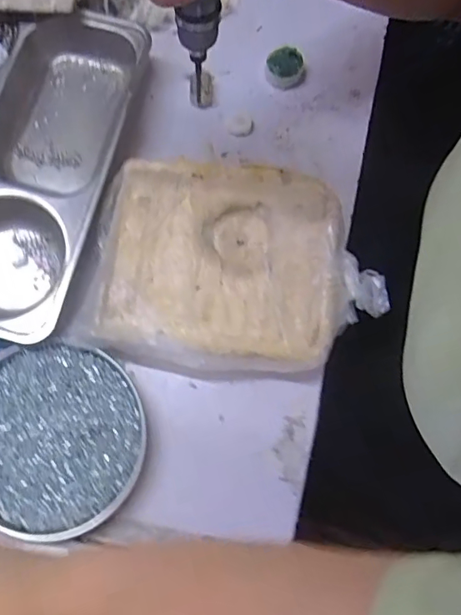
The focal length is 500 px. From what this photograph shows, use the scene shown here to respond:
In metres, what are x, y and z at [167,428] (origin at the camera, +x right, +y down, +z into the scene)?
(-0.050, 0.093, 0.386)

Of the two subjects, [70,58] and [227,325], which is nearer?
[227,325]

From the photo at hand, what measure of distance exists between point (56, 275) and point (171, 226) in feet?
0.336

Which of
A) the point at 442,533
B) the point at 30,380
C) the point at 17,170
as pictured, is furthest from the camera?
the point at 442,533

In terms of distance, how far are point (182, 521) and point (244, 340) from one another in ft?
0.465

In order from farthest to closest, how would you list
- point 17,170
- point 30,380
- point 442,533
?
point 442,533
point 17,170
point 30,380

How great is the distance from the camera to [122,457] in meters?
0.365

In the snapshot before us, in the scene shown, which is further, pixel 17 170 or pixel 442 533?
pixel 442 533

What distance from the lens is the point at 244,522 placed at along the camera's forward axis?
37.4 cm

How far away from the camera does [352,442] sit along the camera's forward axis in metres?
0.543

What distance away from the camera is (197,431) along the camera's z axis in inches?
15.26

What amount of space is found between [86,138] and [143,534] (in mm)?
327

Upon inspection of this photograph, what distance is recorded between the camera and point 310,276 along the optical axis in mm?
392

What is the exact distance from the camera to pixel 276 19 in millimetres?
445

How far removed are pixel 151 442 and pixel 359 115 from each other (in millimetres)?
337

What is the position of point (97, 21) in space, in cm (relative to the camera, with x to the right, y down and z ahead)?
(-11.4, -24.3, 41.5)

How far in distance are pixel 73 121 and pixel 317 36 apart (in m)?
0.233

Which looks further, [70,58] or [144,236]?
[70,58]

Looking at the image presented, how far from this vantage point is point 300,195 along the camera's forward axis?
1.327ft

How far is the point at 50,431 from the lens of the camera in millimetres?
366

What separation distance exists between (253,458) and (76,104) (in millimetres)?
339

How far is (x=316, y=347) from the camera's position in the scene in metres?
0.381

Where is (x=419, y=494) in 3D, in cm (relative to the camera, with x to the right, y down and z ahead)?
(18.2, 18.2, 50.8)
